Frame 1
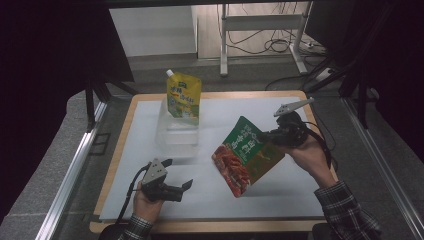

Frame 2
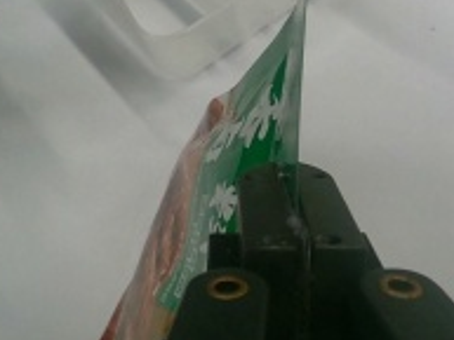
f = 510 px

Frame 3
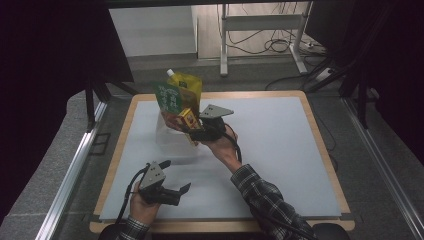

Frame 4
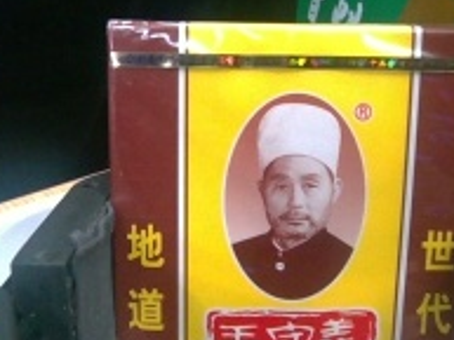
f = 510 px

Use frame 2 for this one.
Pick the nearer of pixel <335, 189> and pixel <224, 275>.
pixel <224, 275>
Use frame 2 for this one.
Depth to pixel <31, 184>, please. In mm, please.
approx. 338 mm
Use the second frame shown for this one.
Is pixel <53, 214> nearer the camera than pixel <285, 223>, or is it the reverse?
pixel <285, 223>
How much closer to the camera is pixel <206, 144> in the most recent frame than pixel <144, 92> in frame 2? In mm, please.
278 mm
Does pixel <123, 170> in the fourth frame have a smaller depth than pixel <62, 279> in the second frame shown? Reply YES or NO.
YES
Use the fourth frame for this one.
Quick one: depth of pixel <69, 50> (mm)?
approx. 1127 mm
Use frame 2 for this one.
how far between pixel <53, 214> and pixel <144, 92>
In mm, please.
approx. 105 mm
